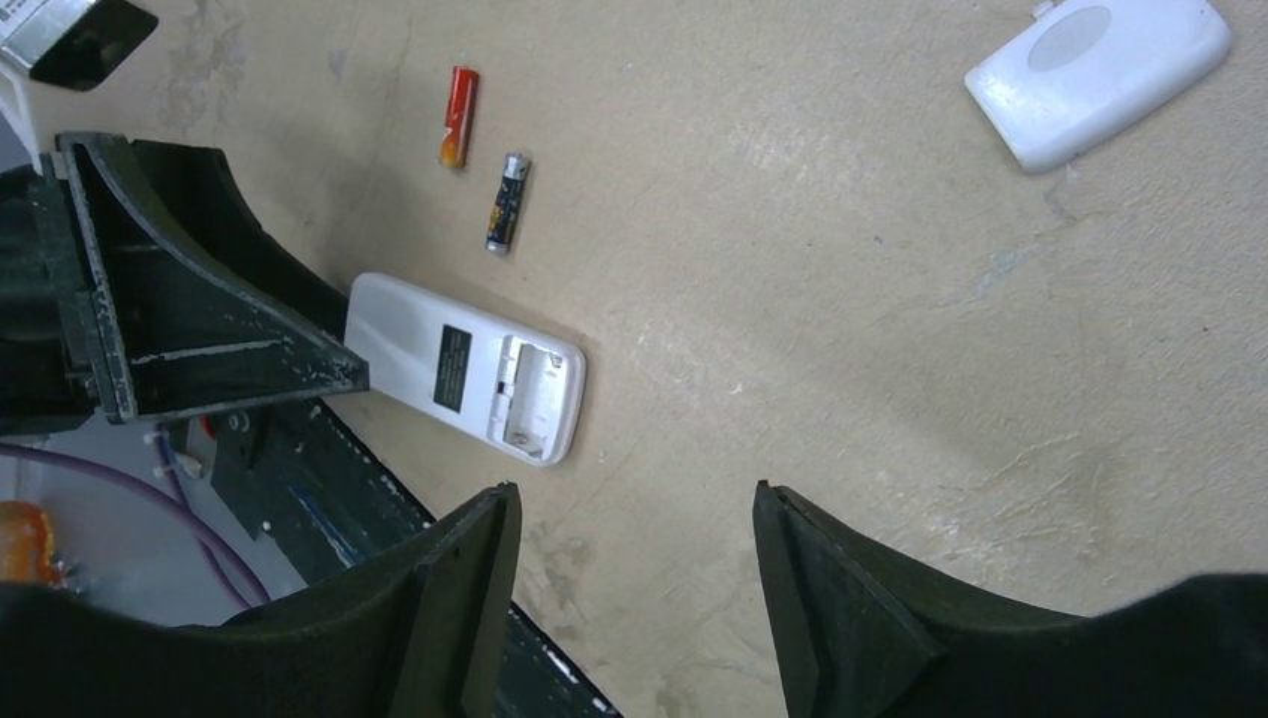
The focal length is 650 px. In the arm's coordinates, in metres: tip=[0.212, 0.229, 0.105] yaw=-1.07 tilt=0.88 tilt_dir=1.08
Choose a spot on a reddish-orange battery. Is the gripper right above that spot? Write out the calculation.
Reddish-orange battery: pixel (459, 112)
Spot straight below the gripper: (789, 417)
Offset right in the picture ≈ -0.150 m
Offset up in the picture ≈ 0.123 m
Picture right, in the arm's axes = (cos(yaw), sin(yaw)) = (cos(-1.07), sin(-1.07)) = (0.480, -0.877)
Picture up, in the arm's axes = (-sin(yaw), cos(yaw)) = (0.877, 0.480)
Move = offset right * picture right + offset up * picture up = -0.150 * (0.480, -0.877) + 0.123 * (0.877, 0.480) = (0.036, 0.191) m
Target = tip + move = (0.212, 0.229) + (0.036, 0.191) = (0.248, 0.420) m
Length of the move = sqrt(0.036^2 + 0.191^2) = 0.194 m
Lined up (within 0.02 m)? 0.194 >= 0.02, so no
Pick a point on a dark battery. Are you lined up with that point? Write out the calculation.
Dark battery: pixel (504, 217)
Spot straight below the gripper: (789, 417)
Offset right in the picture ≈ -0.125 m
Offset up in the picture ≈ 0.075 m
Picture right, in the arm's axes = (cos(yaw), sin(yaw)) = (cos(-1.07), sin(-1.07)) = (0.480, -0.877)
Picture up, in the arm's axes = (-sin(yaw), cos(yaw)) = (0.877, 0.480)
Move = offset right * picture right + offset up * picture up = -0.125 * (0.480, -0.877) + 0.075 * (0.877, 0.480) = (0.006, 0.146) m
Target = tip + move = (0.212, 0.229) + (0.006, 0.146) = (0.218, 0.375) m
Length of the move = sqrt(0.006^2 + 0.146^2) = 0.146 m
Lined up (within 0.02 m)? 0.146 >= 0.02, so no
